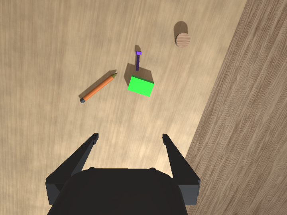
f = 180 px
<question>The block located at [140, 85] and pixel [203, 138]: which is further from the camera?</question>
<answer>Pixel [203, 138] is further.</answer>
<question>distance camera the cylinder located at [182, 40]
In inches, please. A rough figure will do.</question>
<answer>16 inches, roughly.</answer>
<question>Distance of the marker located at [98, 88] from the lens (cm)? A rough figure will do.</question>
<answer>I'd say 45 centimetres.</answer>
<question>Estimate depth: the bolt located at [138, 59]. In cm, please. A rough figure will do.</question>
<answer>It's 43 centimetres away.</answer>
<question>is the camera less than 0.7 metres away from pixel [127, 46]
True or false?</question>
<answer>True.</answer>
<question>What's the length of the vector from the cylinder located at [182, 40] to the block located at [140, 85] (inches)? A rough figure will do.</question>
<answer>About 6 inches.</answer>
